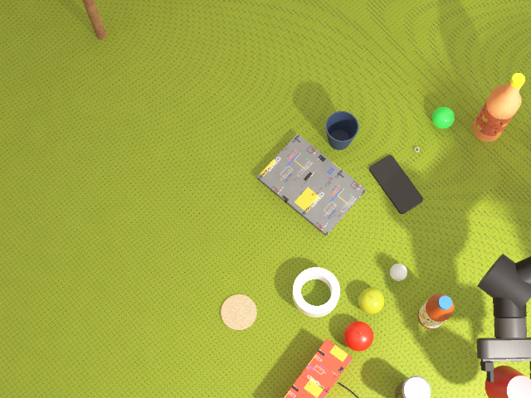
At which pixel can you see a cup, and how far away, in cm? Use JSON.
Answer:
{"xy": [341, 129], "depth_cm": 227.2}

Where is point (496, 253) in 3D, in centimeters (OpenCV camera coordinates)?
(57.8, 13.6, 217.7)

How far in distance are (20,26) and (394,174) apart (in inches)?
42.82

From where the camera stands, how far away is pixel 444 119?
2229 millimetres

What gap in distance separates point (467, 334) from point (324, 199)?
0.481 meters

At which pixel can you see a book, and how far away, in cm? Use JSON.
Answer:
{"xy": [311, 184], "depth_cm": 221.2}

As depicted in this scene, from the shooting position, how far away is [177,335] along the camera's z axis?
2.117m

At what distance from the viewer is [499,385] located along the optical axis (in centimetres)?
184.9

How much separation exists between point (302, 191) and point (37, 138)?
2.313 feet

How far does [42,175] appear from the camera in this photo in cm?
224.1

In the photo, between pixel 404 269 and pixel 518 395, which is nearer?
pixel 518 395

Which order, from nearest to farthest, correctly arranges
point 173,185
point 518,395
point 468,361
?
1. point 518,395
2. point 468,361
3. point 173,185

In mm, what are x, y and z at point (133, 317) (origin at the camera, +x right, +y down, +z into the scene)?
(-322, 291, 2130)

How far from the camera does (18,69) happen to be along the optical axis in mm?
2331

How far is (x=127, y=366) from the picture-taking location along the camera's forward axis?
2.095 m

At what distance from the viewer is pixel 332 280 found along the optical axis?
2.108m

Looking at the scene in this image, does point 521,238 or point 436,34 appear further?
point 436,34

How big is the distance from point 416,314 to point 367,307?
13.6 cm

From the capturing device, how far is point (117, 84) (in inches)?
91.21
